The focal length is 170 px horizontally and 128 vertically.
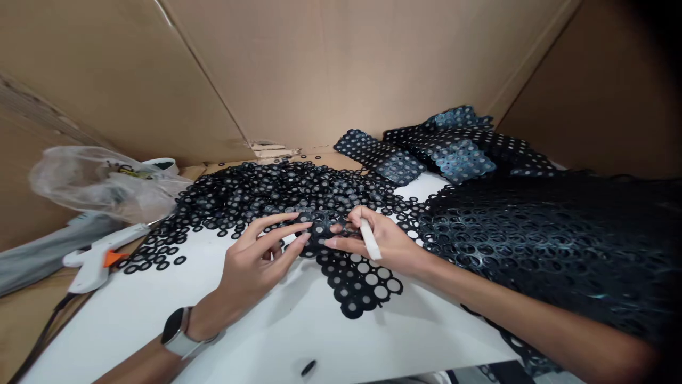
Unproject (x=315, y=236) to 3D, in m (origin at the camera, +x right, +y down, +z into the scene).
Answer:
(-0.026, 0.090, 0.247)

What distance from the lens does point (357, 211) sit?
10.15 inches

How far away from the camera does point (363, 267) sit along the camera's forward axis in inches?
10.84

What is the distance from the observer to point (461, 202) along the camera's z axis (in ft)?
1.148

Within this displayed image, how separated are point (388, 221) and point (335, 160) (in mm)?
342

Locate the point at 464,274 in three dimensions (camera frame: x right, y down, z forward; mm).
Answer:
(145, 125, 189)

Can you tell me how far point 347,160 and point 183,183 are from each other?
44.5 centimetres

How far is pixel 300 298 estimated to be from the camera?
0.247 m

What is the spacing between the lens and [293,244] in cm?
22.7

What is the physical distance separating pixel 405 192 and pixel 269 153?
0.462 metres

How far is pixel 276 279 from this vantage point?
210mm

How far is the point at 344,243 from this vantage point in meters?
0.228

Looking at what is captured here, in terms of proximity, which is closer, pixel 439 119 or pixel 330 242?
pixel 330 242

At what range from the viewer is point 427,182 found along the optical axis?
433 millimetres

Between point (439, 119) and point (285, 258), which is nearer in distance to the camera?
point (285, 258)

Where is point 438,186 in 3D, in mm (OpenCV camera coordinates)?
(259, -10, 422)

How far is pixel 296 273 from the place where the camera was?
0.898ft

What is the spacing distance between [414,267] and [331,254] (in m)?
0.142

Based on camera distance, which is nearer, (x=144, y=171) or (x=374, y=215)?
(x=374, y=215)

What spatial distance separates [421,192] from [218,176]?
0.488 meters

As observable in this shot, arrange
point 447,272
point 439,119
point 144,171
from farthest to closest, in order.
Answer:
point 439,119
point 144,171
point 447,272

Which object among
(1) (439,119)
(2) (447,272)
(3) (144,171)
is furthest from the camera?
(1) (439,119)

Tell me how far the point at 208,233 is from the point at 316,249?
0.818ft
